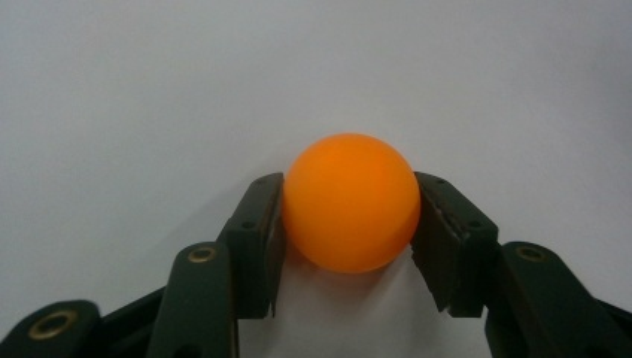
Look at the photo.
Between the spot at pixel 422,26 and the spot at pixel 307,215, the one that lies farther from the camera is the spot at pixel 422,26.
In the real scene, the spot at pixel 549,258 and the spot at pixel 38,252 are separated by 0.135m, point to point.
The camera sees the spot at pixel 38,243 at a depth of 0.098m.
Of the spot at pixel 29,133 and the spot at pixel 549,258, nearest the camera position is the spot at pixel 549,258.
